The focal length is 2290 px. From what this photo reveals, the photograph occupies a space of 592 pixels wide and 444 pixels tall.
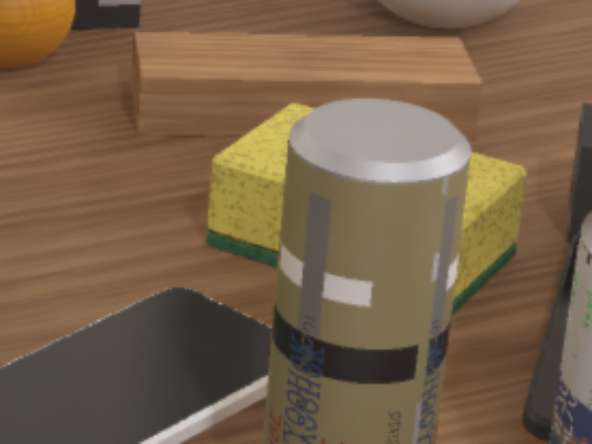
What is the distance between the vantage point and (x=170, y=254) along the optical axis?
88.4 cm

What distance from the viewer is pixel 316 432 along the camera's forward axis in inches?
27.31

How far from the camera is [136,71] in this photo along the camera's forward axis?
3.256ft

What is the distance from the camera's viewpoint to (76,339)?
2.632 feet
